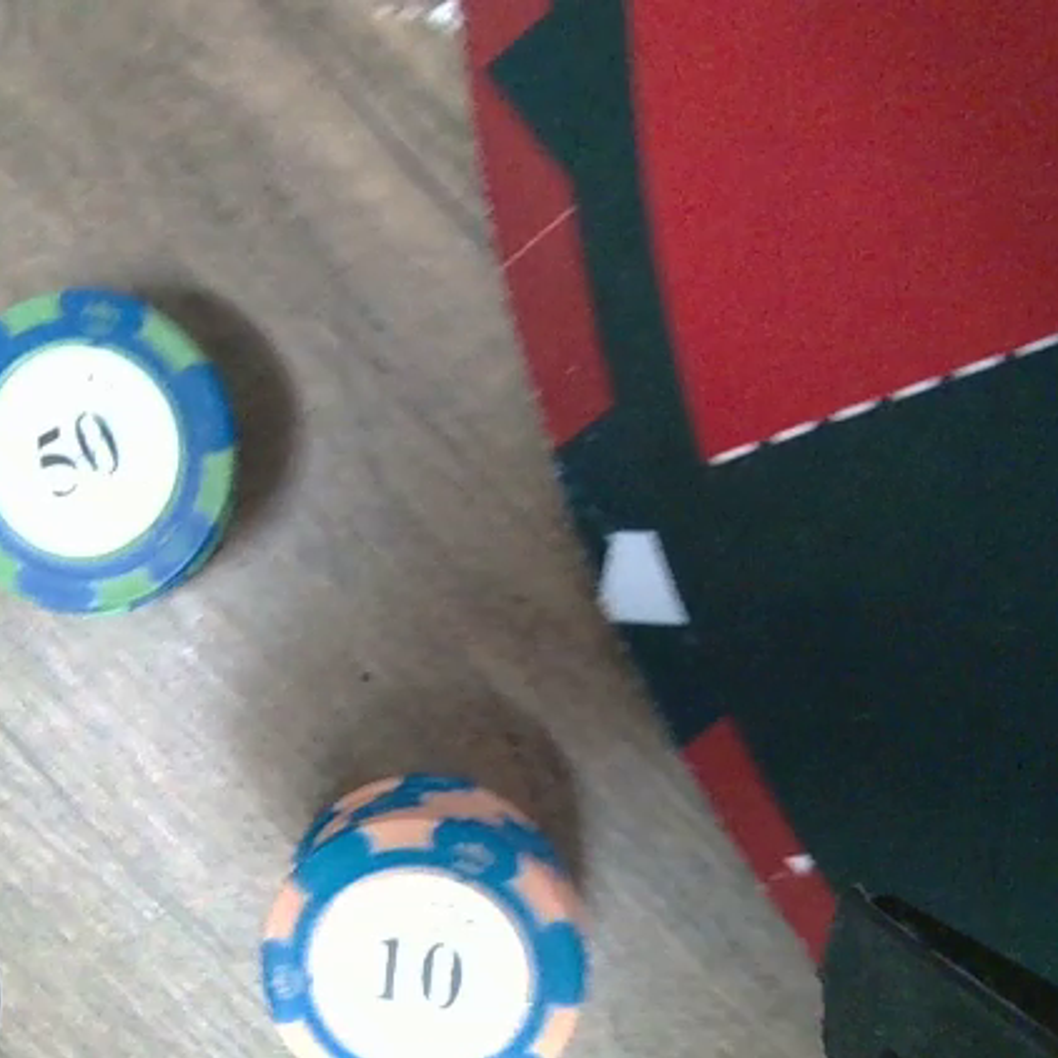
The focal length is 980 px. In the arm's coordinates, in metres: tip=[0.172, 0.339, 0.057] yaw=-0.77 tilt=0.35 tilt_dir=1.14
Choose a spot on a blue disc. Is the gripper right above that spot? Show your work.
Blue disc: pixel (83, 432)
Where the gripper would land: (425, 872)
Error right in the picture ≈ -0.044 m
Error up in the picture ≈ 0.052 m
Picture right, in the arm's axes = (cos(yaw), sin(yaw)) = (cos(-0.77), sin(-0.77)) = (0.718, -0.696)
Picture up, in the arm's axes = (-sin(yaw), cos(yaw)) = (0.696, 0.718)
Move = error right × picture right + error up × picture up = -0.044 × (0.718, -0.696) + 0.052 × (0.696, 0.718) = (0.005, 0.068) m
Target = tip + move = (0.172, 0.339) + (0.005, 0.068) = (0.177, 0.407) m
Length of the move = √(0.005² + 0.068²) = 0.068 m
Lined up (within 0.02 m)? 0.068 ≥ 0.02, so no
